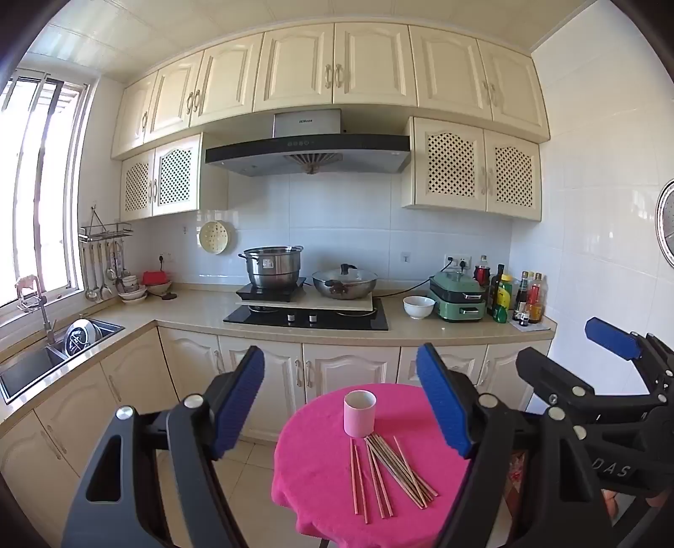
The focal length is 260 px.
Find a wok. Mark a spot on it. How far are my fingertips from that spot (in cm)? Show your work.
Where the fingertips would meet: pixel (338, 350), depth ≈ 13.1 cm
Wok: pixel (345, 281), depth ≈ 118.2 cm
Forward = object depth - fingertip depth = 118.2 - 13.1 = 105.1 cm
Right of the fingertips ≈ 2.7 cm
Down from the fingertips ≈ -3.9 cm
Total distance = sqrt(forward^2 + right^2 + down^2) = sqrt(105.1^2 + 2.7^2 + (-3.9)^2) = 105.2 cm
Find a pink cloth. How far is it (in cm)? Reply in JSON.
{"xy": [319, 459], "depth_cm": 52.1}
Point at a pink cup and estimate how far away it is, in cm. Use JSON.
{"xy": [359, 412], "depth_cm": 57.7}
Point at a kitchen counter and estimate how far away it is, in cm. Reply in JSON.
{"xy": [202, 312], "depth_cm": 124.7}
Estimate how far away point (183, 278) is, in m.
1.681
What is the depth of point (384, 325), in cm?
113.5
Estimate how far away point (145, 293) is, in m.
1.393
